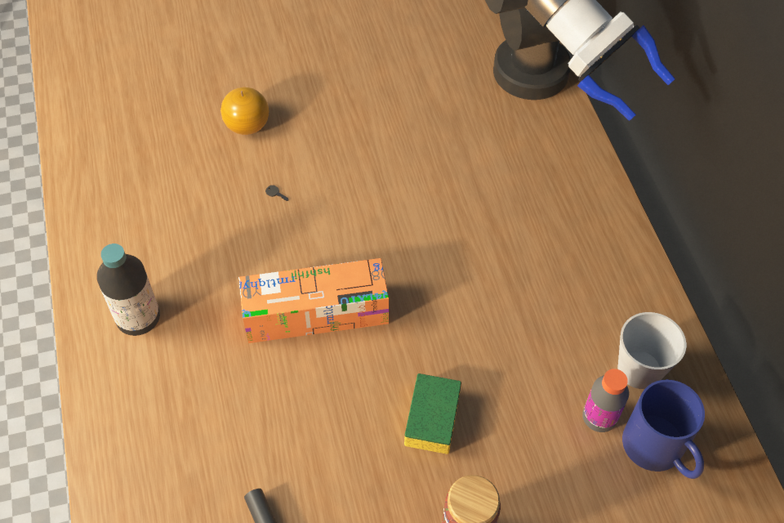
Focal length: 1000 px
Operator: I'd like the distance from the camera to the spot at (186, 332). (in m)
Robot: 1.42
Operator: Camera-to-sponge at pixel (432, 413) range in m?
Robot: 1.31
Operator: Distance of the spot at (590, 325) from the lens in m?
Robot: 1.43
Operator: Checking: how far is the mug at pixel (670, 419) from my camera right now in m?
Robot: 1.34
